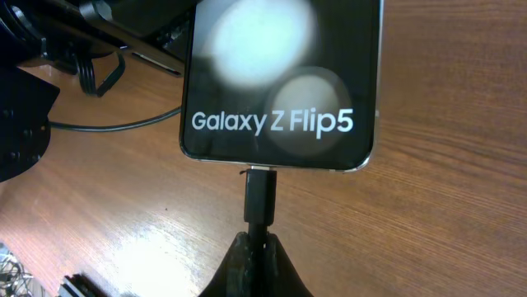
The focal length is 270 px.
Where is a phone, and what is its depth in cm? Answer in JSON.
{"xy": [282, 68], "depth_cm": 9.2}
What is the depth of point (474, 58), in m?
0.276
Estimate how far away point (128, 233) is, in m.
0.417
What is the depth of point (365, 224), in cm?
27.9
